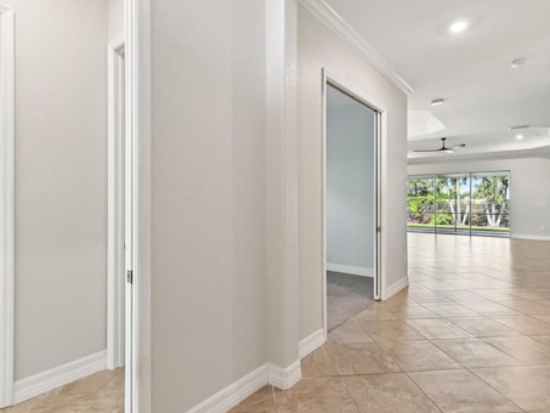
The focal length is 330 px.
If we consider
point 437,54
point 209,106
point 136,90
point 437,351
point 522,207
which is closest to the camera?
point 136,90

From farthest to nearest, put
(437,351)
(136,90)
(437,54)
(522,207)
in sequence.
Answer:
(522,207), (437,54), (437,351), (136,90)

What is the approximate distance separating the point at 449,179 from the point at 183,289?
12186mm

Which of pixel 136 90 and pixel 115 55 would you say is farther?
pixel 115 55

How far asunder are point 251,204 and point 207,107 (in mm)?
625

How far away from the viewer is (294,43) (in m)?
2.12

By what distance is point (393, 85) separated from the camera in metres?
4.21

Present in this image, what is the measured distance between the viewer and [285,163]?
6.67 feet

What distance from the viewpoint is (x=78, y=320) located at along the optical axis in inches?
86.4

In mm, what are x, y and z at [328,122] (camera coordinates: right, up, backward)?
(934, 1478, -5730)

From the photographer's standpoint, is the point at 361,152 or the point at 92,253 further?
the point at 361,152

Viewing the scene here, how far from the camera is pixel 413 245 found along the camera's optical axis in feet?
29.0

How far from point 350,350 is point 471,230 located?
10610 mm

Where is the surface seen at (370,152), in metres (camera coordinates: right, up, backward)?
(1.54, 0.87, -5.29)

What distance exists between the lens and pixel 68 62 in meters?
2.12

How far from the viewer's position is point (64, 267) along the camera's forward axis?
212cm

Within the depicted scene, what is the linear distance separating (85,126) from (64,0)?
2.66ft

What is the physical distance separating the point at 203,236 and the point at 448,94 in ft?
15.5

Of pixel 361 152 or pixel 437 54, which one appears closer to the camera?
pixel 437 54

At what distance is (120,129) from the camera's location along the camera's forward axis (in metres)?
2.30

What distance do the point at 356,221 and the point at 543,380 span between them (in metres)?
3.36

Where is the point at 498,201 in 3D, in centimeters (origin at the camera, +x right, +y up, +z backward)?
(729, 19, -1077)

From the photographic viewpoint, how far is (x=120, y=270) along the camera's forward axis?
2321 mm
